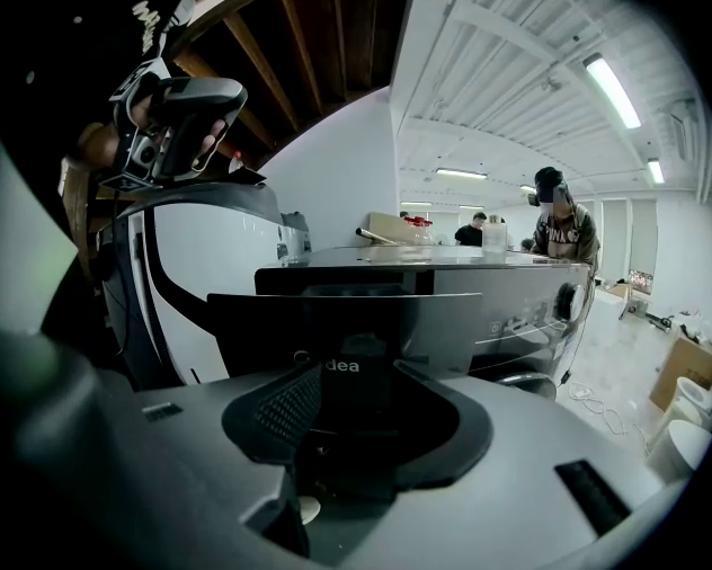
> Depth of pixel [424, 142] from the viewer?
approximately 216.0 centimeters
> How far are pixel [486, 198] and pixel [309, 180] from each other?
approximately 562.3 centimeters
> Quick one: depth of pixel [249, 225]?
approximately 38.4 centimeters
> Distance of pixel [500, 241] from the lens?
approximately 33.6 centimeters
